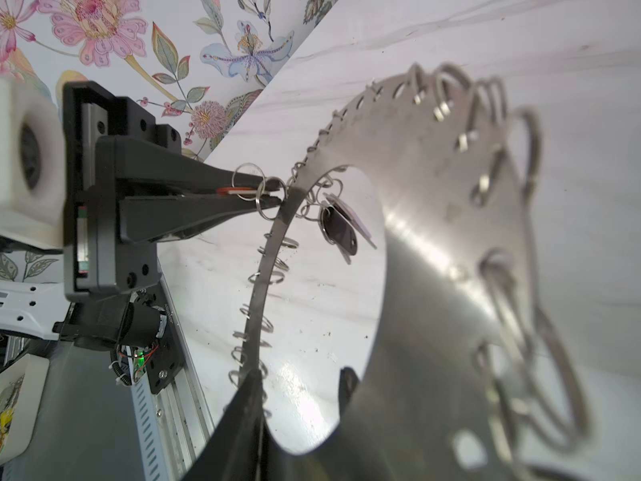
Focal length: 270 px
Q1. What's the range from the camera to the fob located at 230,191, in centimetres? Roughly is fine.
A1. about 13 cm

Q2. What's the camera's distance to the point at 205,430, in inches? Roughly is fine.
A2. about 14 in

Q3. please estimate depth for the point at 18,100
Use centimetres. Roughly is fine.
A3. about 6 cm

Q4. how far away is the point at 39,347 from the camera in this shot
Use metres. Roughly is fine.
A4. about 0.62 m

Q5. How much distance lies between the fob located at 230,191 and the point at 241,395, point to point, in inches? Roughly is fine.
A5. about 4 in

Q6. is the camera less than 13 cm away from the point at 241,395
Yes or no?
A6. yes

